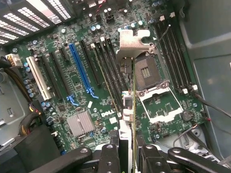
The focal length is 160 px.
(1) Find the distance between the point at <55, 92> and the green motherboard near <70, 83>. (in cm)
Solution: 3.4cm
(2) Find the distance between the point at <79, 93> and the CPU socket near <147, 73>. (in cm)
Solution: 13.8cm
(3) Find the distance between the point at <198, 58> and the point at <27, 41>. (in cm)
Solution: 32.3cm
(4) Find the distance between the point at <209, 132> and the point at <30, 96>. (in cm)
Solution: 38.3cm
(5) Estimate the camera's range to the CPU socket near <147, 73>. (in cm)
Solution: 30.5cm
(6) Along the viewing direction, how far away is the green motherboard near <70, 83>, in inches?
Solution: 12.0in
